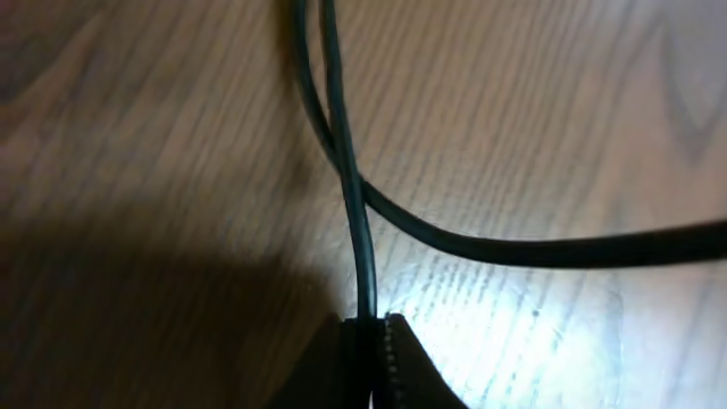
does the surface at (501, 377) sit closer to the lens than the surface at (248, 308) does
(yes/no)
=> no
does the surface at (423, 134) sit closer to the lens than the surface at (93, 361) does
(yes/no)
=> no
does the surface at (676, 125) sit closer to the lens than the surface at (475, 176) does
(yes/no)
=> no
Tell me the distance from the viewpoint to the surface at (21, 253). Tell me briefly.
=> Depth: 3.4 in.
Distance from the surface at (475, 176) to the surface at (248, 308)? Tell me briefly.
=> Close to 3.3 in.
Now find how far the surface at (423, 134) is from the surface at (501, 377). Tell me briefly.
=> Just about 3.4 in.
